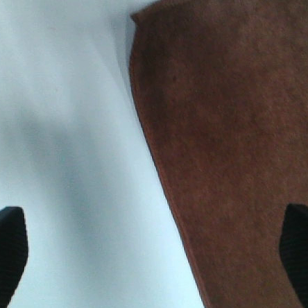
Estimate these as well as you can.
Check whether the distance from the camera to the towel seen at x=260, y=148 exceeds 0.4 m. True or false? false
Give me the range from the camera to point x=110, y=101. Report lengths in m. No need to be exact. 0.19 m
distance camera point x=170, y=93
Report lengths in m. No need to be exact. 0.20 m
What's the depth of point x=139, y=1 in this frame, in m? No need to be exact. 0.19 m
